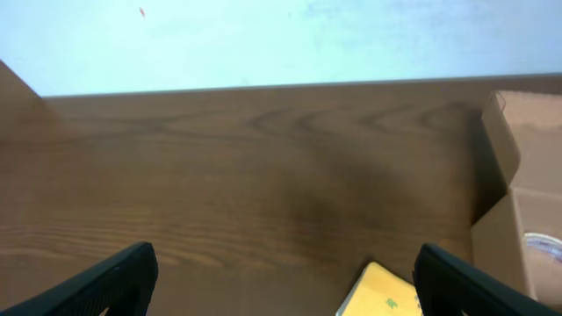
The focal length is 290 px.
the surface at (192,42) distance from lens - 0.51 meters
nearer of the surface at (113,227) and the surface at (372,54) - The surface at (113,227)
estimated depth of the surface at (461,38) - 0.46 meters
the surface at (154,128) depth value - 0.55 meters
